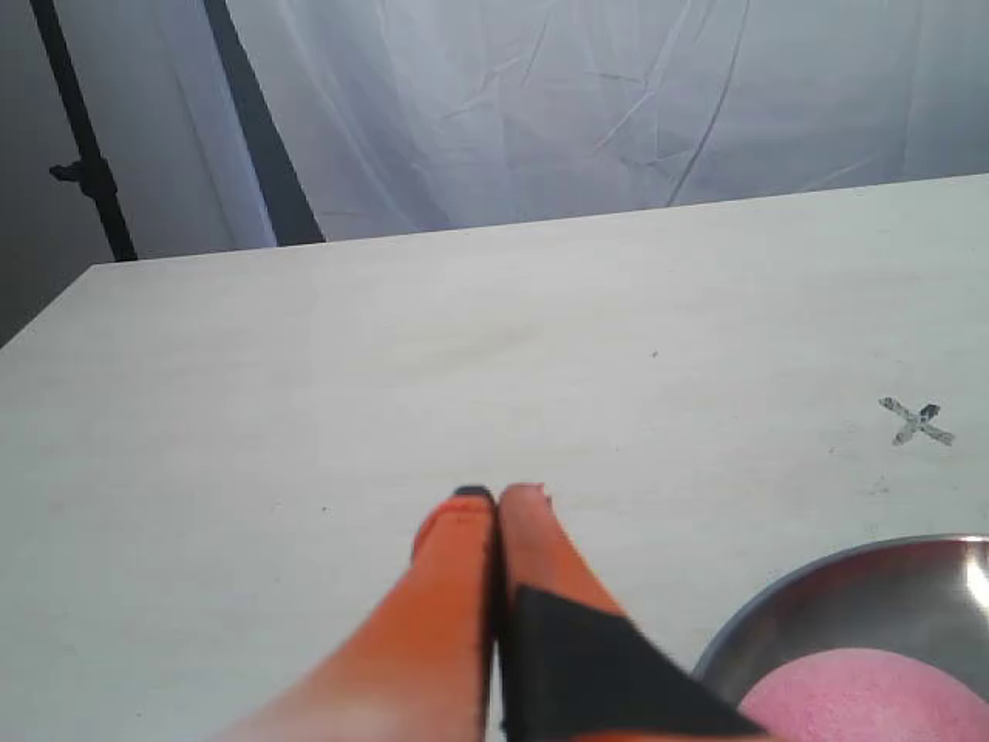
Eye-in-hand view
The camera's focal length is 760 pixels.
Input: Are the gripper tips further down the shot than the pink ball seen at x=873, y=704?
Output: no
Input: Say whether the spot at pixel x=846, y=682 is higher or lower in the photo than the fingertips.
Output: lower
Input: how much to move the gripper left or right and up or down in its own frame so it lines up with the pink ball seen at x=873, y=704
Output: right 113 mm, down 113 mm
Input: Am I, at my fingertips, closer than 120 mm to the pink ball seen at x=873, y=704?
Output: no
